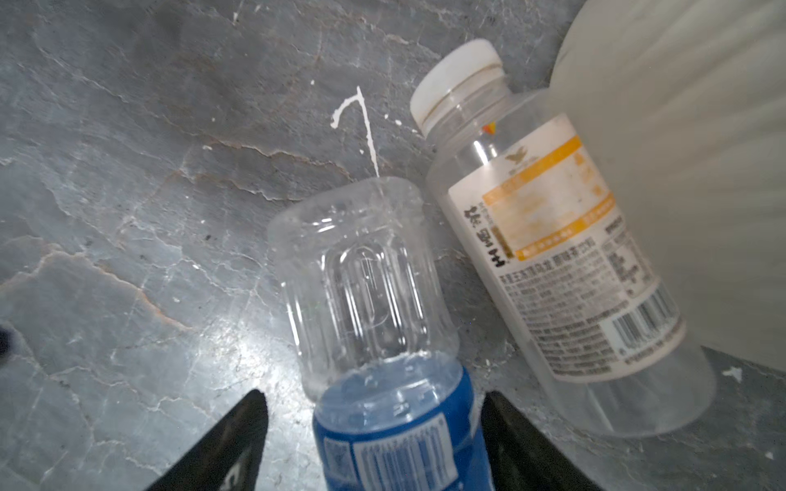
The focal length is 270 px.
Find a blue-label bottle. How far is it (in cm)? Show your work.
Location: (373, 332)
Endpoints: (299, 366), (455, 328)
Apparent size = √((455 - 299)² + (366 - 328)²) = 161 px
True size ≈ 8.4 cm
Distance from the camera = focal length × true size / apparent size = 270 × 8.4 / 161 = 14.1 cm
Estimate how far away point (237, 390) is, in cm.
14.3
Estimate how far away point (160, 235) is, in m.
0.144
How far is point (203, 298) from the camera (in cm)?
14.4
